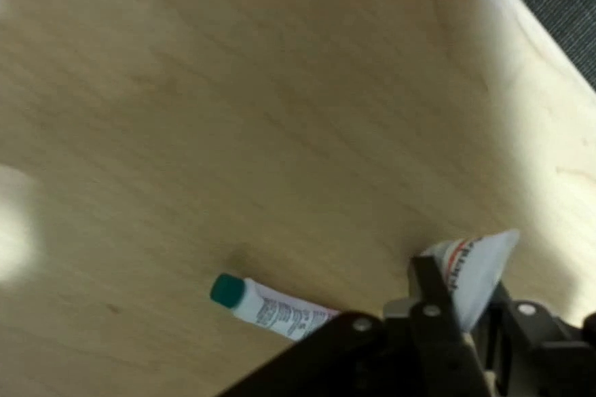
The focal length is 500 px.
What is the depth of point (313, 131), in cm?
17.6
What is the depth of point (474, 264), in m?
0.145
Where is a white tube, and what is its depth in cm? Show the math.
Position in the image: (260, 305)
Opposite edges: (265, 327), (278, 291)
Size in pixels = sqrt((278 - 265)**2 + (327 - 291)**2) = 38 px
Actual size ~ 1.5 cm
Depth = focal length * actual size / size in pixels = 500 * 1.5 / 38 = 19.7 cm
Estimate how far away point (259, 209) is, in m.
0.188
